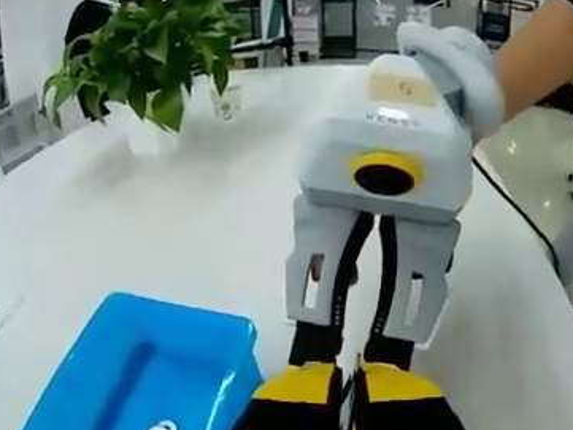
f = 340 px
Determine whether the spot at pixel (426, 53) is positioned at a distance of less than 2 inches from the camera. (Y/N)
N.
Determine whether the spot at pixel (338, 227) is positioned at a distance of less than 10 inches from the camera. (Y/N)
Y.
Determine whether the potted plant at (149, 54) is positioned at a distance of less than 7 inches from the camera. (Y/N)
N.
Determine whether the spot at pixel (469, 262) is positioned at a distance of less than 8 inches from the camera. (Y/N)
N.
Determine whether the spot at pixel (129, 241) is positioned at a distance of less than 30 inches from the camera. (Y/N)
Y.
